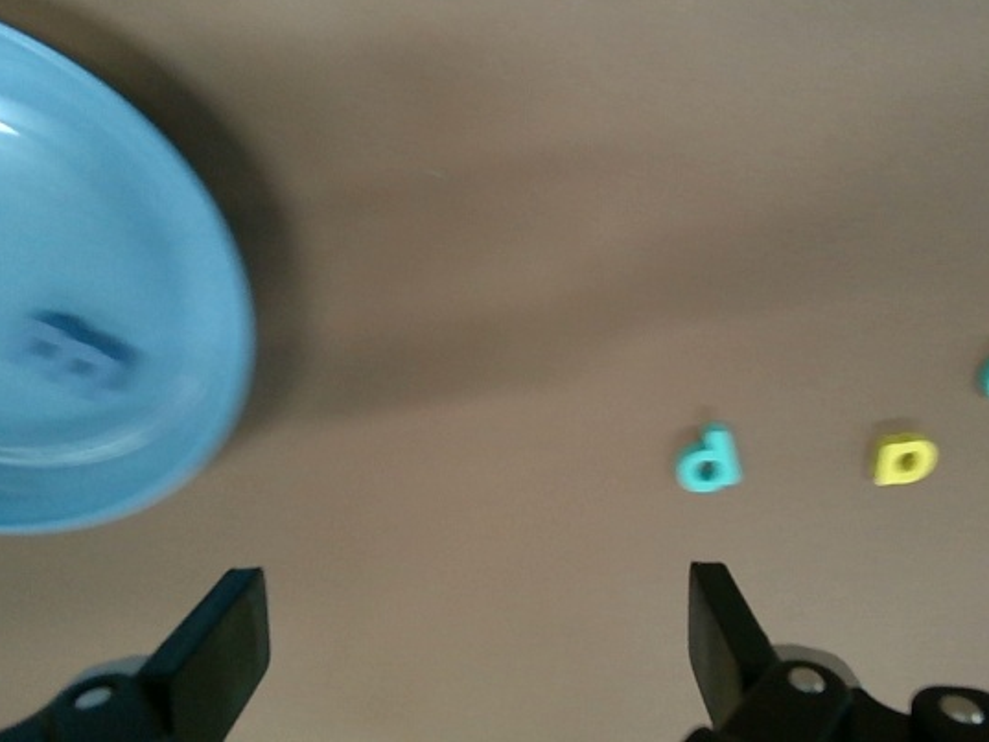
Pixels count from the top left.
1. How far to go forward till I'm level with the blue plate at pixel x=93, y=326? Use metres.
0.106
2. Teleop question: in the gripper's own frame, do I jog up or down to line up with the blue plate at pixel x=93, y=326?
up
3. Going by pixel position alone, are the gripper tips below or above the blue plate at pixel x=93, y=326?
below
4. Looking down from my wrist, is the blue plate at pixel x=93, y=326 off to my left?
yes
